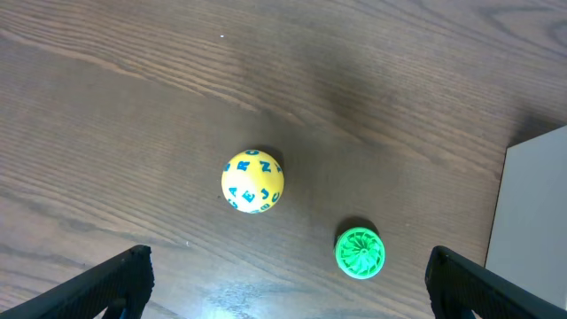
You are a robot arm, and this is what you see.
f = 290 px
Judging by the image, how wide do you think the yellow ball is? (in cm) 6.3 cm.
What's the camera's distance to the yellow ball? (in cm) 28.1 cm.
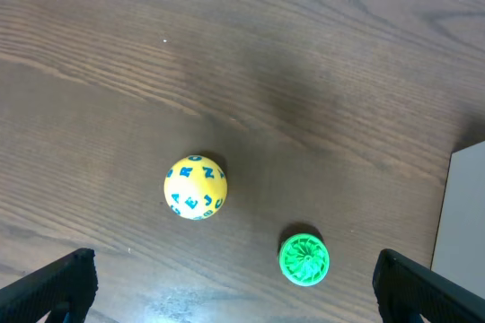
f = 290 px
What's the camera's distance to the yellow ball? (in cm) 28.1 cm.
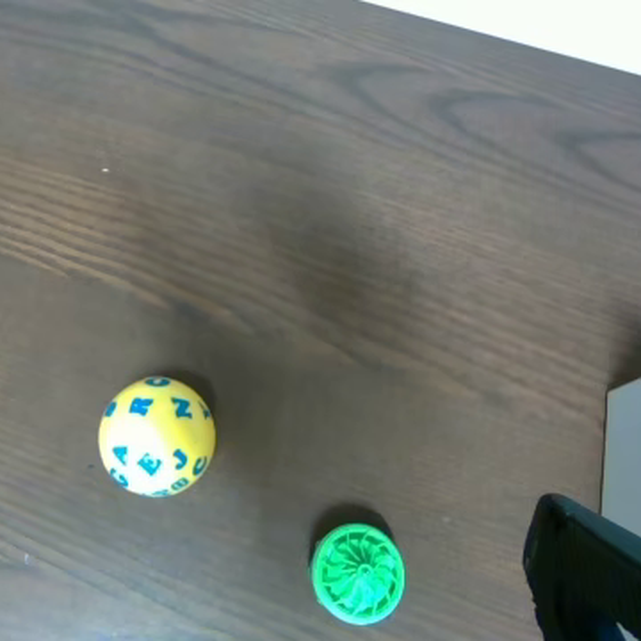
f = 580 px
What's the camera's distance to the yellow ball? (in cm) 30.5 cm.
